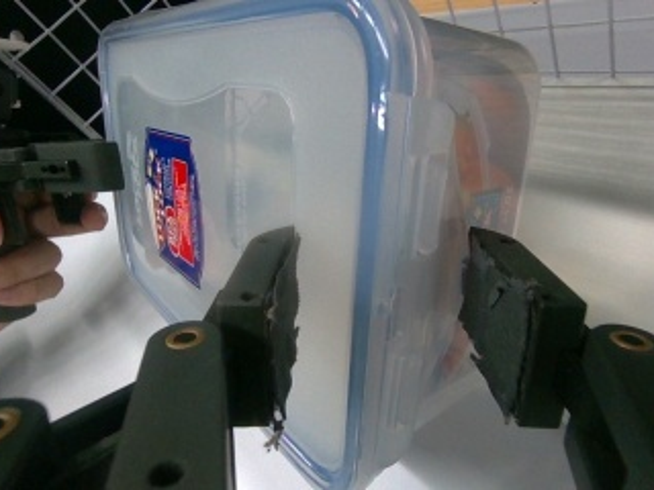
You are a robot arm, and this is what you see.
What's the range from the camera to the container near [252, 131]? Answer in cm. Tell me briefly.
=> It's 10.6 centimetres away.
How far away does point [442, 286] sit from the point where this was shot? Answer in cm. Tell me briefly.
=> The camera is 9.6 centimetres from point [442, 286].
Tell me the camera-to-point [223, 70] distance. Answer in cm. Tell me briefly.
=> Roughly 11.3 centimetres.
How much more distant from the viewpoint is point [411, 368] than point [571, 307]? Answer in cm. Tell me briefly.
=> About 2.7 centimetres further away.
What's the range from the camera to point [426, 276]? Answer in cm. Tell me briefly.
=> I'd say 8.8 centimetres.
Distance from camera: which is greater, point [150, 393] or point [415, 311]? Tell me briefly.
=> I'd go with point [415, 311].
